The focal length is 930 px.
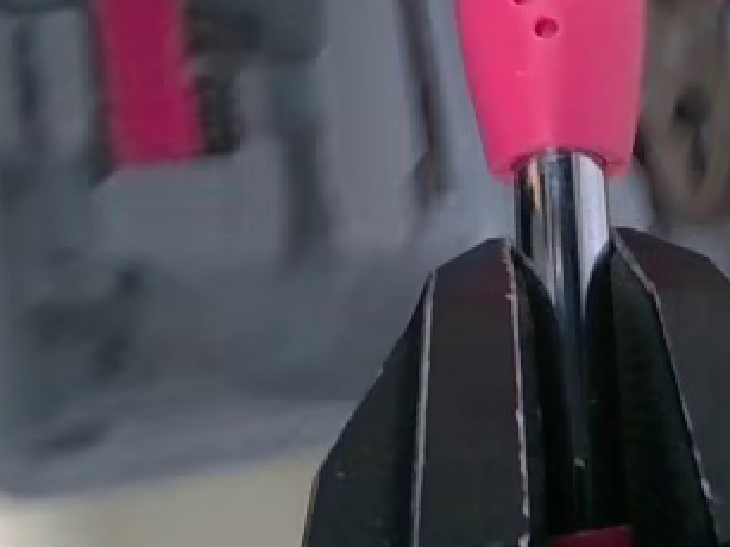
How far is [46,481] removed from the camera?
0.604ft

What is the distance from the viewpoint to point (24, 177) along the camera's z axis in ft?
0.625

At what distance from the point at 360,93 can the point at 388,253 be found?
34 millimetres

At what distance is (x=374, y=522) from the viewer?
0.062 meters

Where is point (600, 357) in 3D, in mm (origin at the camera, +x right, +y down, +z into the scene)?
(21, 7, 83)

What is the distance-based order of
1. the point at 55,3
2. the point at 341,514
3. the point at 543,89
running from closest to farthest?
the point at 341,514, the point at 543,89, the point at 55,3

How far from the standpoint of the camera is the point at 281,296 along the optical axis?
0.629ft

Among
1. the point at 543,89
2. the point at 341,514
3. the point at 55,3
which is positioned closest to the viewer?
the point at 341,514

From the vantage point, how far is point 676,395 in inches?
2.50

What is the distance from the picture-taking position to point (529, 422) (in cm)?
6.5

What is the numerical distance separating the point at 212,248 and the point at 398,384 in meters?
0.125

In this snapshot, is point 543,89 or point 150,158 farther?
point 150,158

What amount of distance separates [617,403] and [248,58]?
0.440 feet

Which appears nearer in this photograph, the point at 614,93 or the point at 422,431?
the point at 422,431

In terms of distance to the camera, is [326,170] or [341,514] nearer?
[341,514]

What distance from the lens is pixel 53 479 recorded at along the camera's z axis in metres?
0.184

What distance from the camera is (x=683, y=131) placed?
19.4cm

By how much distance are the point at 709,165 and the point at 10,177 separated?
143 mm

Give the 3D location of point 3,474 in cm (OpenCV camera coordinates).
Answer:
(-6.6, 3.7, 18.3)

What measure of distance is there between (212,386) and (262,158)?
1.83 inches

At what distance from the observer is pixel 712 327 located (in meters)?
0.070

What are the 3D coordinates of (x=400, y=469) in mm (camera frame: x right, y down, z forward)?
(3, 13, 64)

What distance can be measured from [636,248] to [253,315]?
11.7 cm
